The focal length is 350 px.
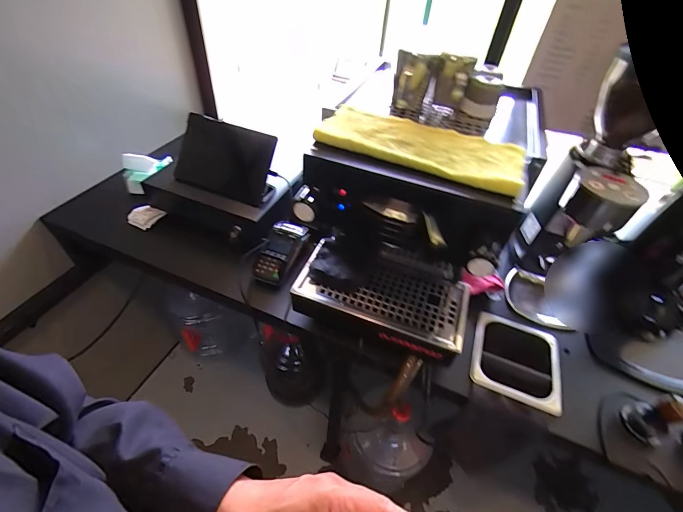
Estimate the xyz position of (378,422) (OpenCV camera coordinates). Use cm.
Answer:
(11.0, 50.0, 103.8)

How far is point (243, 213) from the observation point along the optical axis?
800 millimetres

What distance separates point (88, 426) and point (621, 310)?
102.2cm

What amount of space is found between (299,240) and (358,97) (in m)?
0.51

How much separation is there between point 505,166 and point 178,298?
121.5 cm

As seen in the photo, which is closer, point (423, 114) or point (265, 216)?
point (423, 114)

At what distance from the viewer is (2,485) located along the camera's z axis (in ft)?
0.60

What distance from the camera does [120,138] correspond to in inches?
49.64

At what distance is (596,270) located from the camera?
86.4cm

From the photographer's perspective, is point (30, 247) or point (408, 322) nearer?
point (408, 322)

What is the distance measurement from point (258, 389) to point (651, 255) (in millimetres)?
1475

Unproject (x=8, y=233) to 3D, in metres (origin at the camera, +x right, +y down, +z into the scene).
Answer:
(-0.907, -0.060, 0.942)

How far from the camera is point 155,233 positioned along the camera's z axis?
0.88m

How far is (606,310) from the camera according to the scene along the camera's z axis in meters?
0.84

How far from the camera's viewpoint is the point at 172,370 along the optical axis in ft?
5.22

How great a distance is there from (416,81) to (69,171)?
36.28 inches

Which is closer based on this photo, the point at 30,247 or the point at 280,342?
the point at 30,247

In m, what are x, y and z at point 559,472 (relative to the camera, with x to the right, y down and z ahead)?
(0.878, 0.876, 1.393)

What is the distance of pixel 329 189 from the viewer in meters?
0.50

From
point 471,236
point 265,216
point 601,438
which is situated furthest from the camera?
point 265,216

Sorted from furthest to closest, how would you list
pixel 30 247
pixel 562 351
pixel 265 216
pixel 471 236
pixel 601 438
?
1. pixel 30 247
2. pixel 265 216
3. pixel 562 351
4. pixel 601 438
5. pixel 471 236

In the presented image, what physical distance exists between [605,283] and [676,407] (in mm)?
361

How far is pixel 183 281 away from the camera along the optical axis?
2.619 ft
